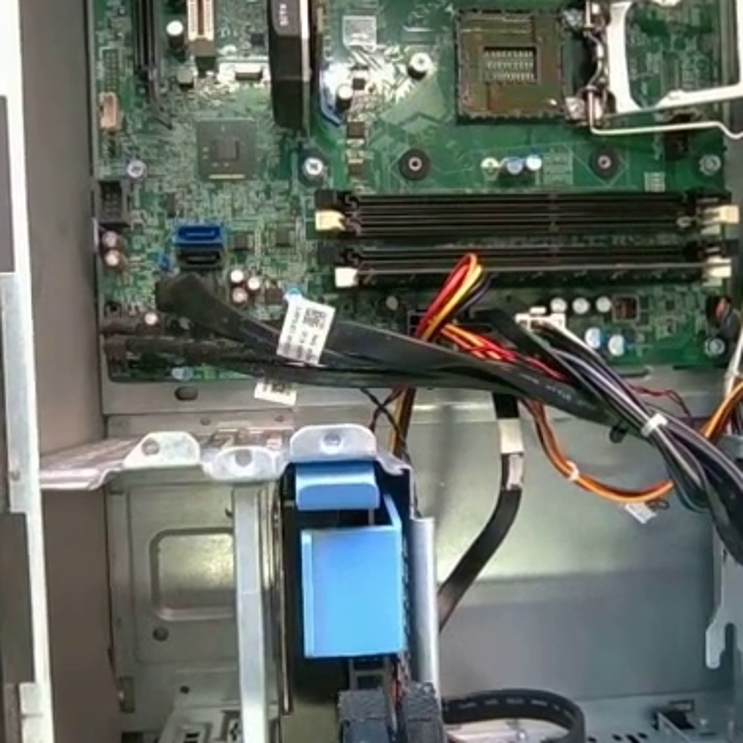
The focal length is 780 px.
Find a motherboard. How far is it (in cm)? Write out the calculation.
Location: (342, 108)
Edge pixels: (95, 155), (722, 142)
Span in pixels = √((722 − 95)² + (155 − 142)²) = 627 px
Actual span ≈ 24.3 cm
Depth = focal length × actual span ÷ span in pixels = 780 × 24.3 ÷ 627 = 30.2 cm
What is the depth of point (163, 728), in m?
0.307
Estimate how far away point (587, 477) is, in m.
0.304
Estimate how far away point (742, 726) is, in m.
0.310
